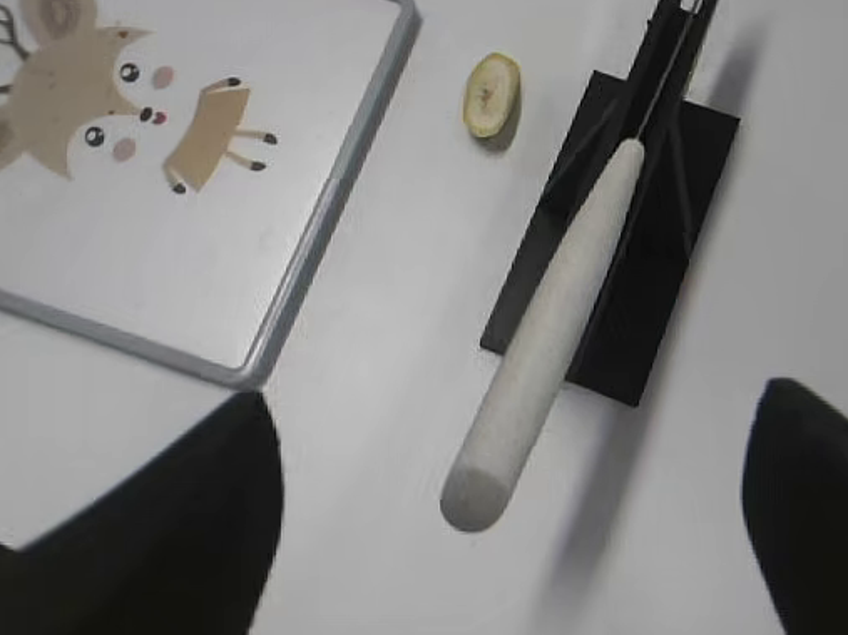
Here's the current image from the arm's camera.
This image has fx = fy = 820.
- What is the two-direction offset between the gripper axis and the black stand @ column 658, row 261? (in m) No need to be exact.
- right 0.07 m, then down 0.08 m
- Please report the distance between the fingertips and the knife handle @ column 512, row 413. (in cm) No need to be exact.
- about 11 cm
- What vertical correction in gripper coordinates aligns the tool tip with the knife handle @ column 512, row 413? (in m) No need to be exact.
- down 0.06 m
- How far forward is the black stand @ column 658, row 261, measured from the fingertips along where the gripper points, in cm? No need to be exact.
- about 26 cm
